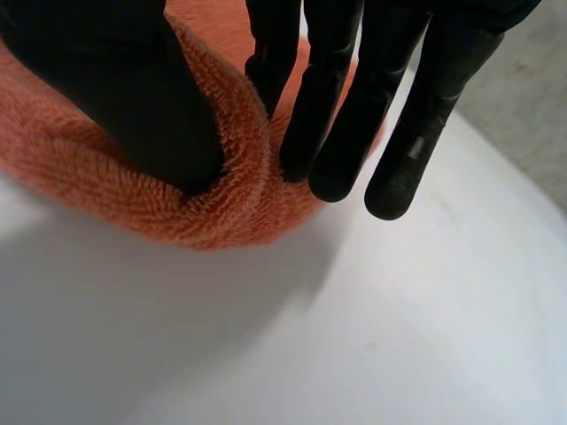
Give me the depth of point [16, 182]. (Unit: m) 0.110 m or so.
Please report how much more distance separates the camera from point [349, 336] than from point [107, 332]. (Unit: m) Something like 0.050 m.
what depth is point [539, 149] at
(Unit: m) Point [539, 149] sits about 0.575 m away.
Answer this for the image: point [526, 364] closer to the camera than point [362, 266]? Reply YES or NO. NO
